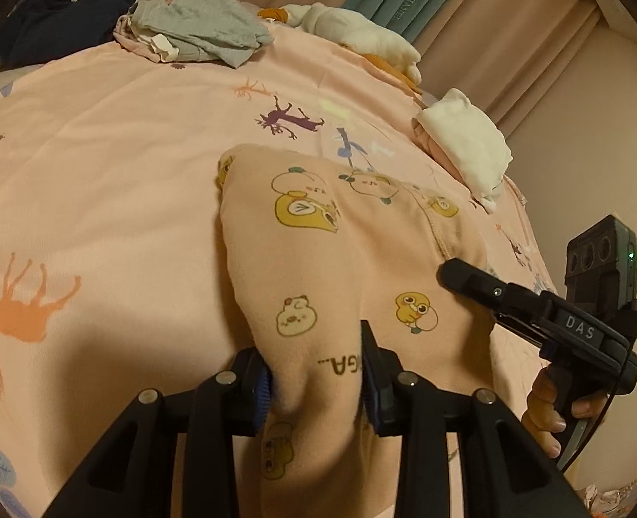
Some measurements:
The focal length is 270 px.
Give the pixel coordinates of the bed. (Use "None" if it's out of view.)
(123, 161)
